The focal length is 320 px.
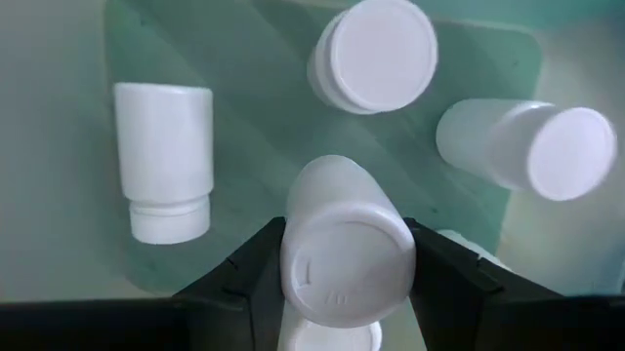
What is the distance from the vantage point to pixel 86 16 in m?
0.147

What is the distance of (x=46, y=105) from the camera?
15.5 centimetres

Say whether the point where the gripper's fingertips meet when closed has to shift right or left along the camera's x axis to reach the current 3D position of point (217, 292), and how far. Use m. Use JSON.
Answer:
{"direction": "left", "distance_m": 0.030}

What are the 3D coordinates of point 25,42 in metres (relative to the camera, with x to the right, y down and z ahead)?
(-0.138, -0.063, 0.148)

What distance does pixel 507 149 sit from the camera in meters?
0.120

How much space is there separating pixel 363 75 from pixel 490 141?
0.068 metres

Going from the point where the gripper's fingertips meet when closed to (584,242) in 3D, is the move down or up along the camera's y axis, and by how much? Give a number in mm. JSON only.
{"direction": "down", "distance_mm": 26}

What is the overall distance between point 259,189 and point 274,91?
55 millimetres

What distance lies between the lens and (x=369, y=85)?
9.5 cm

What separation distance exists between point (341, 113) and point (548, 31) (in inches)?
4.87

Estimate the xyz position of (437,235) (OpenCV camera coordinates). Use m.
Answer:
(0.034, 0.017, 0.090)

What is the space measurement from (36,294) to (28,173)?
0.234 feet

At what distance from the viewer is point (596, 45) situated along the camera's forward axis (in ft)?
0.585

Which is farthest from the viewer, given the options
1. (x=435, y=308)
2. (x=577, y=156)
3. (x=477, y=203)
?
(x=477, y=203)

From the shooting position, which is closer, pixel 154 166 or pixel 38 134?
pixel 154 166

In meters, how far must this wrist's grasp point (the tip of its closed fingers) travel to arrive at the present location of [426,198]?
0.096

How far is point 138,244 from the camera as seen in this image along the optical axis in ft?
0.583

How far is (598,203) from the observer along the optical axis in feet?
0.665

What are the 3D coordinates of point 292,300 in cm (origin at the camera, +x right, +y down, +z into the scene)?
(-0.7, 3.4, 8.7)

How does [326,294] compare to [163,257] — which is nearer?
[326,294]

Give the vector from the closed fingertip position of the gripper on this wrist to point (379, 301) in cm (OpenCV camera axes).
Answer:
(0.6, 1.6, -2.2)

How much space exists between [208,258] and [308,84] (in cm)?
11.5

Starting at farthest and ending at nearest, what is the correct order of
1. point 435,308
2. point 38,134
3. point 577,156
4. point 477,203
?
point 477,203
point 38,134
point 577,156
point 435,308

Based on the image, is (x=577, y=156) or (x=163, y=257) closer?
(x=577, y=156)

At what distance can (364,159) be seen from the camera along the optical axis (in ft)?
0.589

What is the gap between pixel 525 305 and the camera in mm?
49

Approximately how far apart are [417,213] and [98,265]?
187 mm
